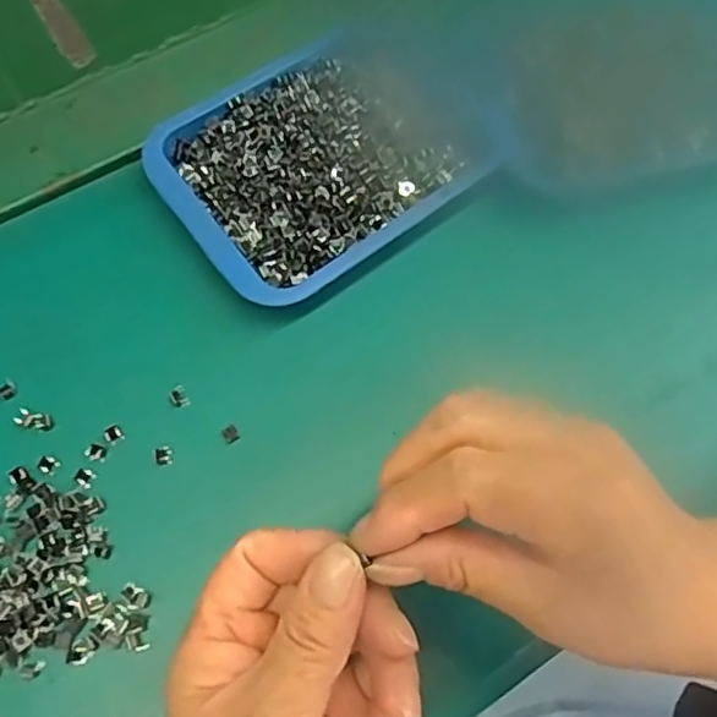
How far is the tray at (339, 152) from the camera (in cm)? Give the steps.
Edges: (194, 238), (446, 69)
Real size ≈ 15.0 cm
Size in pixels = sqrt((446 - 194)^2 + (238 - 69)^2) = 303 px
Focal length ≈ 710 px
Depth = focal length * real size / size in pixels = 710 * 15.0 / 303 = 35.1 cm
